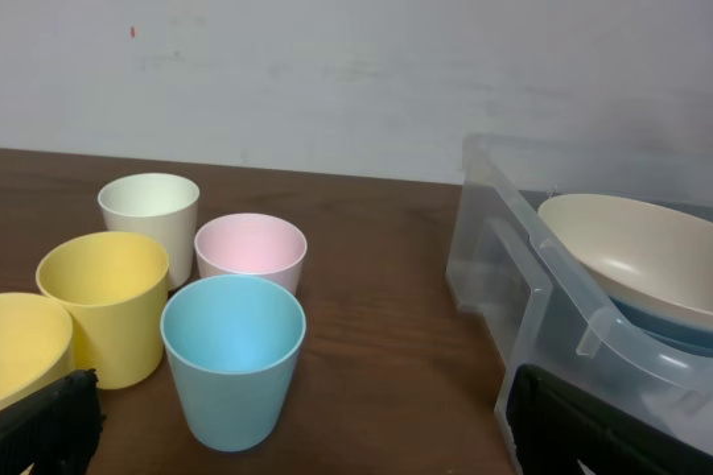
Operator: So is the container @ (664, 378) left of the fingers, or right of them?
Robot: To bring the tool in line with the container @ (664, 378), nudge it right.
Operator: Work out how far left or right the yellow cup @ (101, 275) is from the claw. [mm]
Robot: Seen from the wrist camera, the yellow cup @ (101, 275) is offset from the fingertips by 135mm to the left.
Operator: What's the horizontal offset of the blue cup @ (233, 318) from the tool tip in this view, in mm?
Robot: Measured sideways from the fingers, the position of the blue cup @ (233, 318) is 40mm to the left.
Operator: hand lined up w/ the pink cup @ (247, 243) to within 40mm?
Robot: no
Operator: How far must the jaws travel forward to reach the level of the blue cup @ (233, 318), in mm?
Robot: Only counting the approach direction, the blue cup @ (233, 318) is forward of the fingertip plane by 152mm.
